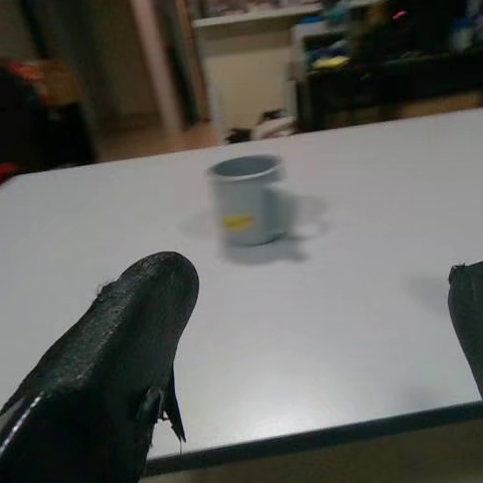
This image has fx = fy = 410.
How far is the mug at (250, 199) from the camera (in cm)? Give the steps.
Physical span: about 6.2 cm
Opposite edges: (217, 201), (278, 199)
Span in the image = sqrt((278 - 217)^2 + (201 - 199)^2) = 61 px
Distance from the camera = focal length * physical span / span in the image = 410 * 6.2 / 61 = 41.7 cm
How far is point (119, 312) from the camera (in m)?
0.070
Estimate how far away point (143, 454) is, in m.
0.071
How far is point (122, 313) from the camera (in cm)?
7.0
